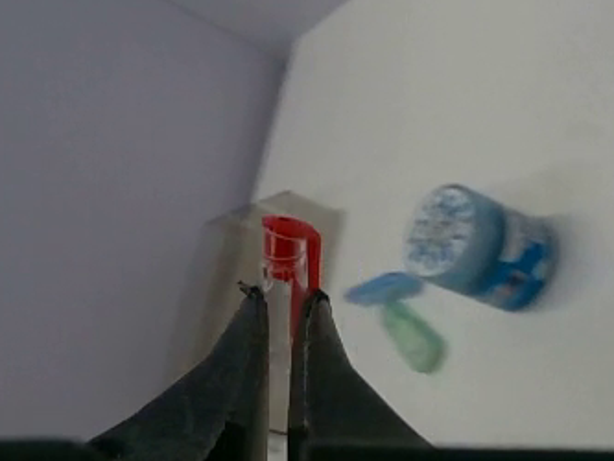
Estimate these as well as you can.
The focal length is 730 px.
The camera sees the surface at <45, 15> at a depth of 91.2 cm.
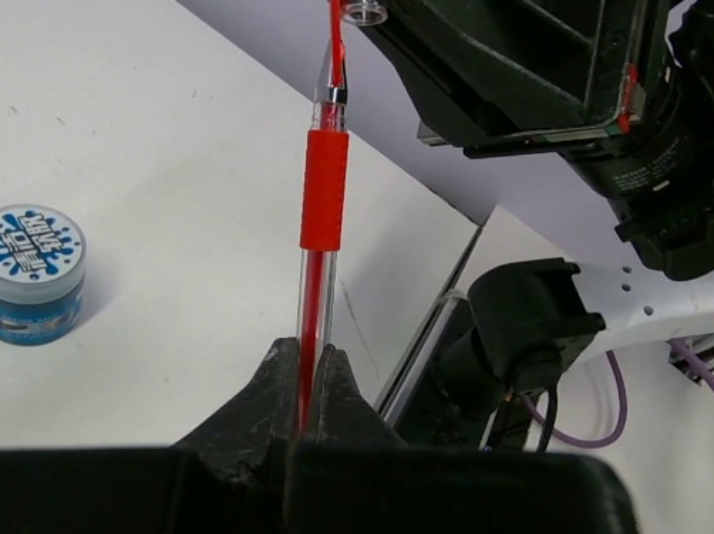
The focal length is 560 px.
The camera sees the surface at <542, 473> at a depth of 3.3 cm.
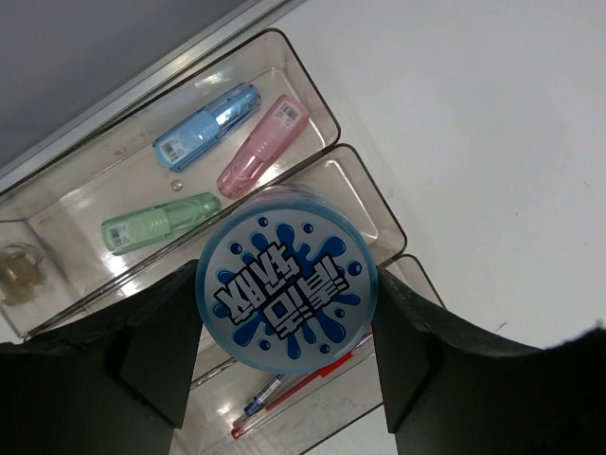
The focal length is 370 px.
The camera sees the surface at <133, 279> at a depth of 28.1 cm.
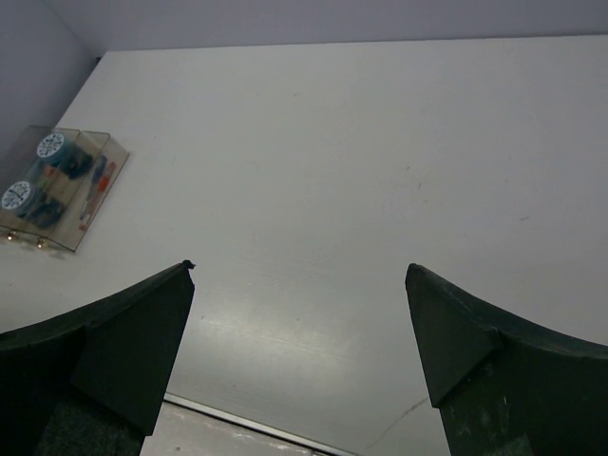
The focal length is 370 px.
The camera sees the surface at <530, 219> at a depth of 50.0 cm.
